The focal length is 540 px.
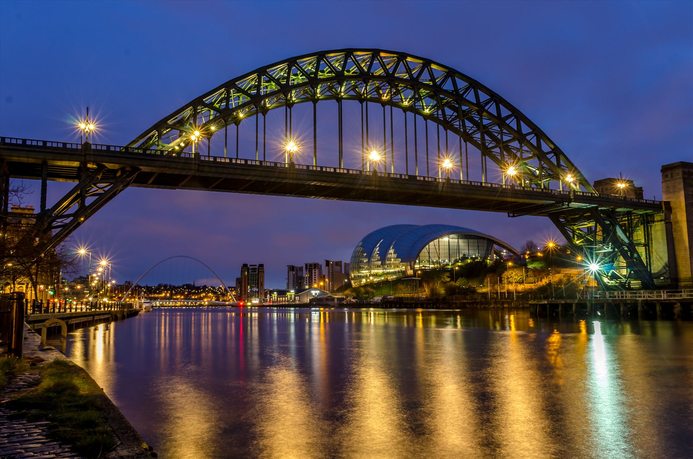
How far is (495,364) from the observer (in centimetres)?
2153

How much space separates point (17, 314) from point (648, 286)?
2629 inches

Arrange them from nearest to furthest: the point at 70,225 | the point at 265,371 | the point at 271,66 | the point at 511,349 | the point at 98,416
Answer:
the point at 98,416
the point at 265,371
the point at 511,349
the point at 70,225
the point at 271,66

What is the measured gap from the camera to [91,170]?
138 ft

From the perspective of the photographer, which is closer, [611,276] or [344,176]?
[344,176]

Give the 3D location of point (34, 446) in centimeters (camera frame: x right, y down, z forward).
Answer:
(-425, 295, 732)

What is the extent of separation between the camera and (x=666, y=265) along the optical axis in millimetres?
65500

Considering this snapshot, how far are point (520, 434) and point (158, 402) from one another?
9.68 m

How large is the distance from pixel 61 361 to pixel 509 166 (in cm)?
5867

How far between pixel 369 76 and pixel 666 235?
4124 cm

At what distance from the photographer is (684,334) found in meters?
35.8

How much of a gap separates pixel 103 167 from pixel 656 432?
4149cm

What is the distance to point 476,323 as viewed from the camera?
185 ft

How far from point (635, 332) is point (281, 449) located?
36074 millimetres

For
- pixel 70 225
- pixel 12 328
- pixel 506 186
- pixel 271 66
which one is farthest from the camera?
pixel 506 186

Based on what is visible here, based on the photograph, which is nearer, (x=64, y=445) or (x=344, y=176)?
(x=64, y=445)

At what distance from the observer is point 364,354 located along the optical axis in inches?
1062

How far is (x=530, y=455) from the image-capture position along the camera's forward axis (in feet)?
31.3

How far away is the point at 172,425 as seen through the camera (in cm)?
1221

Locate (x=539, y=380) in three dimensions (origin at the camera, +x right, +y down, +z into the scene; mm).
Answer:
(6262, 4894, 17484)

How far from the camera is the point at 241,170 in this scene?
49656mm

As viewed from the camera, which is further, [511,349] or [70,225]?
[70,225]

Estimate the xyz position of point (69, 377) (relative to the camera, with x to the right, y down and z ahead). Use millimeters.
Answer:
(-6420, 3434, 12477)
